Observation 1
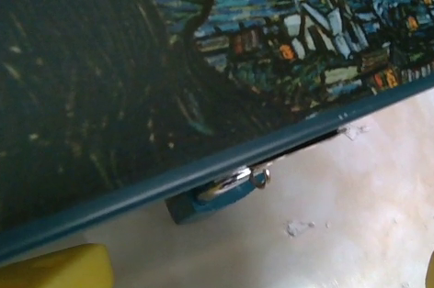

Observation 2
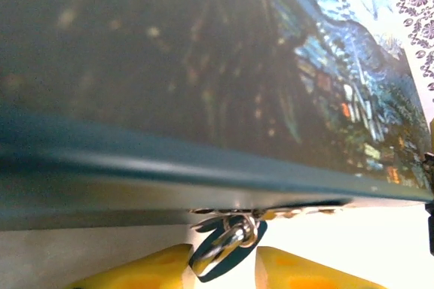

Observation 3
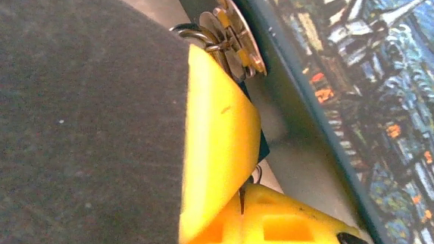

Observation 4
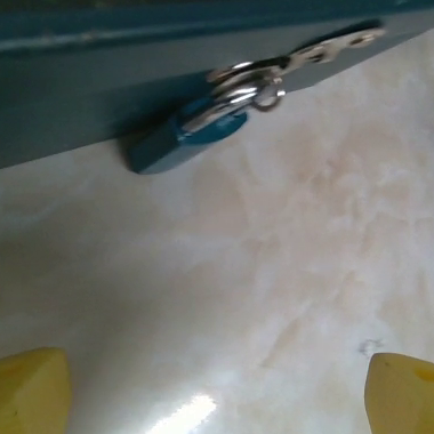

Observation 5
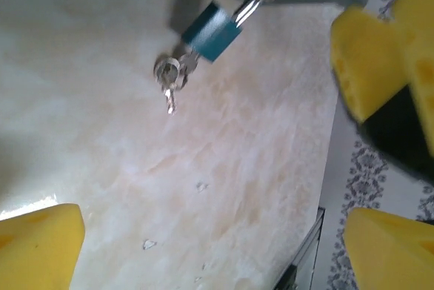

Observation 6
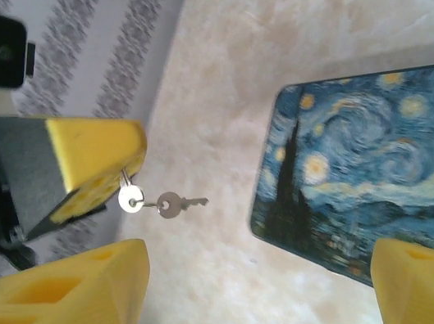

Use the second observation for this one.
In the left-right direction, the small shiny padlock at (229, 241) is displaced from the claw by 1 mm to the right.
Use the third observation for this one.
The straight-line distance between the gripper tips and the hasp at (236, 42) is 51 mm.
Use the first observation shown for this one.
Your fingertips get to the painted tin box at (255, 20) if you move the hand 3 mm to the left, 62 mm up and 2 mm back.
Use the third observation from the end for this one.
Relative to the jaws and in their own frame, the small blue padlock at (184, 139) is 8 mm to the left, 41 mm up and 29 mm forward.
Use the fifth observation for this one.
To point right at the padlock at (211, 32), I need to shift 2 mm to the left and 46 mm up.
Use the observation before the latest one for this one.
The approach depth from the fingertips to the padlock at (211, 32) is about 76 mm.
